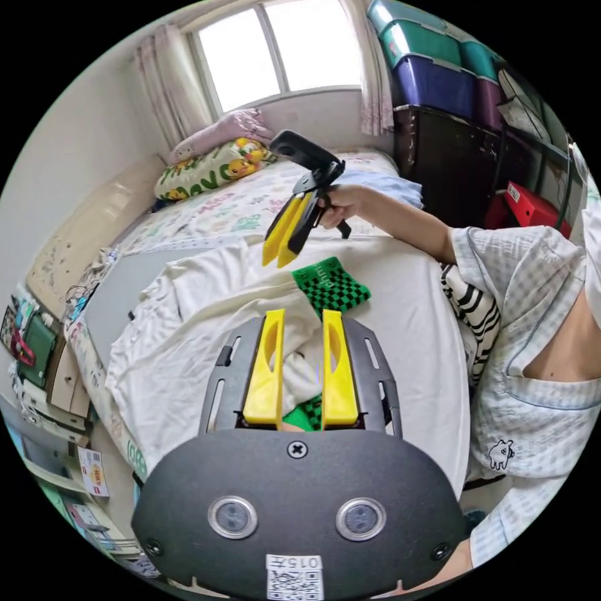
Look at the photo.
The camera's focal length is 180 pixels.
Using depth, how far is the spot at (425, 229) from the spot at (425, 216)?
approximately 4.1 centimetres
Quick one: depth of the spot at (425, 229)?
approximately 44.4 centimetres
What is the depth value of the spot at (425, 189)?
approximately 109.9 centimetres
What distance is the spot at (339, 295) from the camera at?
approximately 40.6 centimetres
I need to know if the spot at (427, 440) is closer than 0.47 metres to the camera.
yes
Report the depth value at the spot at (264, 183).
approximately 129.3 centimetres
